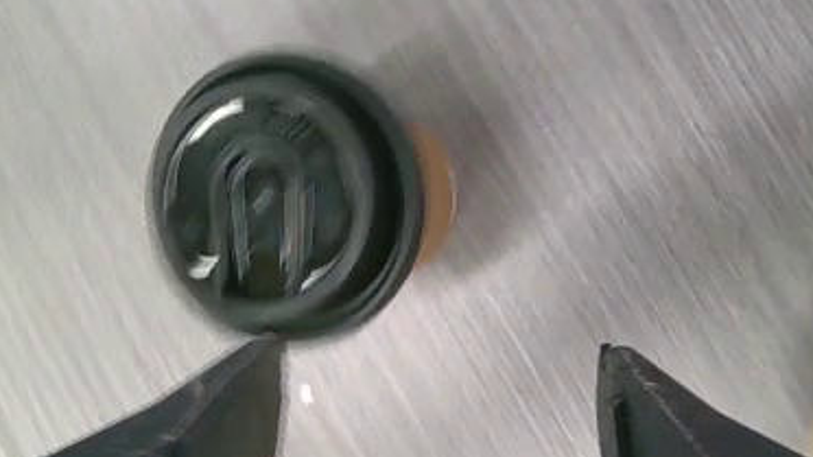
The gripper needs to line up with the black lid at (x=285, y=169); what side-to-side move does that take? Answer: Close to 4.4 centimeters left.
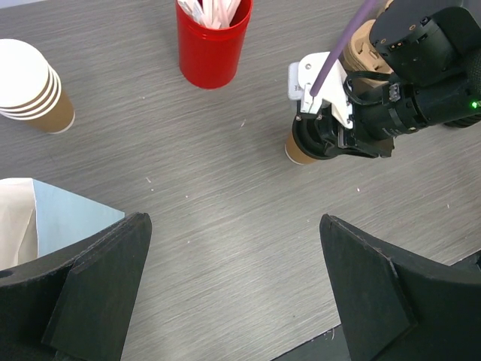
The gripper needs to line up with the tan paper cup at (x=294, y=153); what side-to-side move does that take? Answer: Close to 9.6 centimeters right.
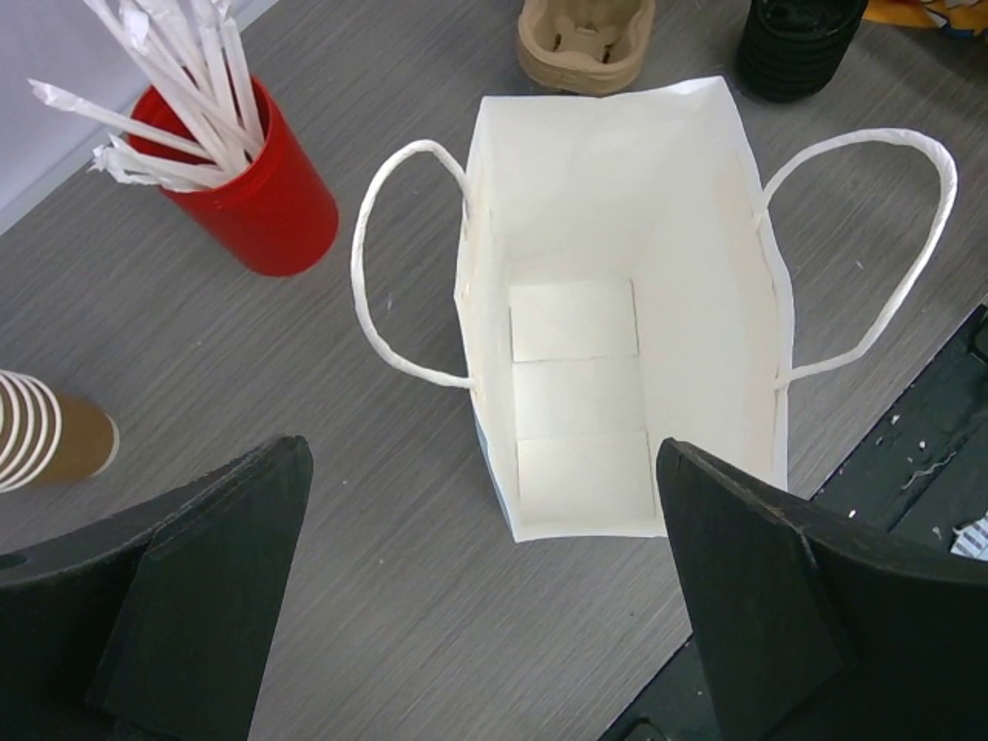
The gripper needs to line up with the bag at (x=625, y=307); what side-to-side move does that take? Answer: Close to 12.1 centimeters right.
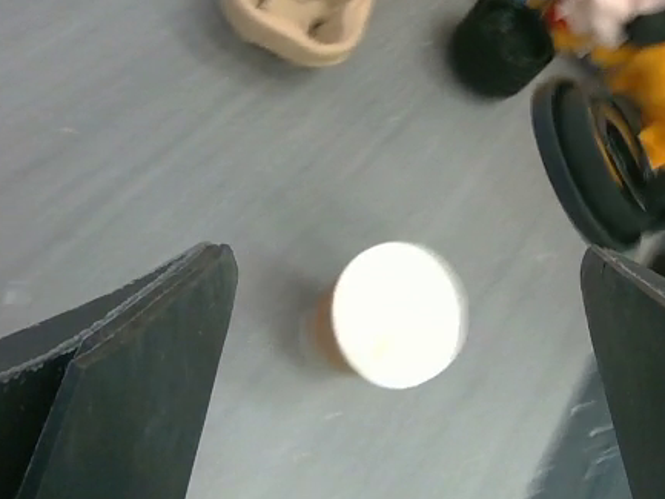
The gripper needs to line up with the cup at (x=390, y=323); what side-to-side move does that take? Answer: Close to 1.4 centimeters left.
